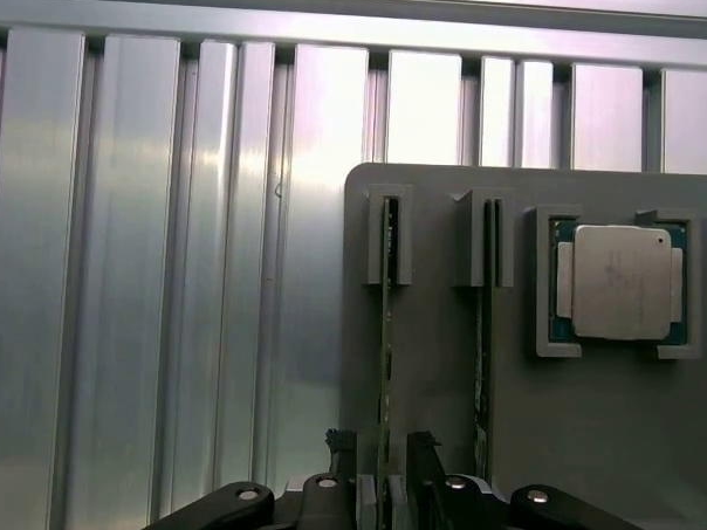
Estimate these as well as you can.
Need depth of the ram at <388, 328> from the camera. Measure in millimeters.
163
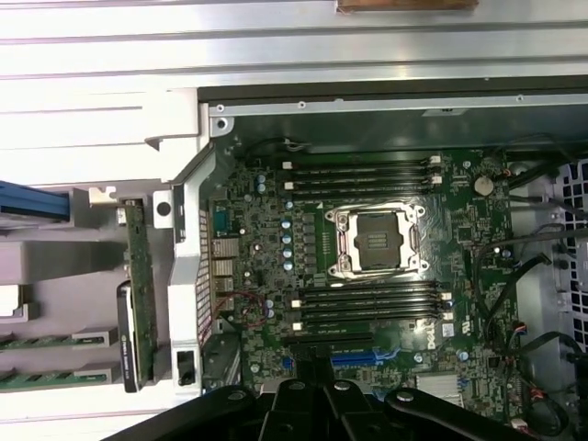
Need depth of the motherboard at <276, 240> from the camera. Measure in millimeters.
364
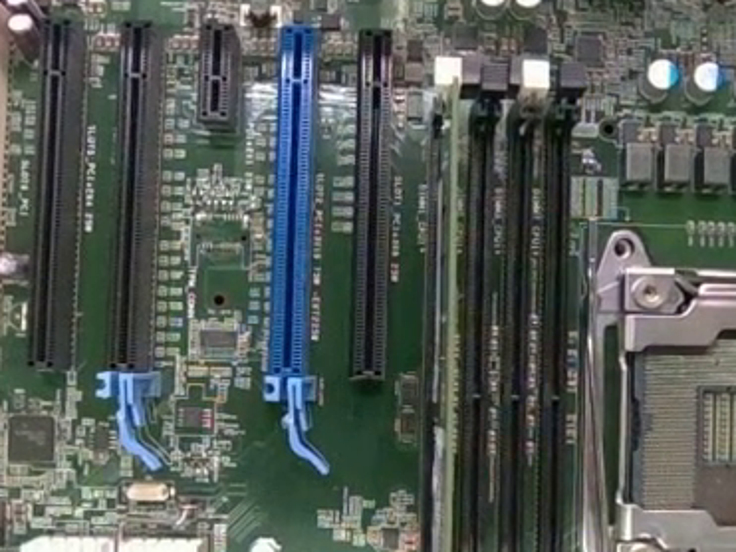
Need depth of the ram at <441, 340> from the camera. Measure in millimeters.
204
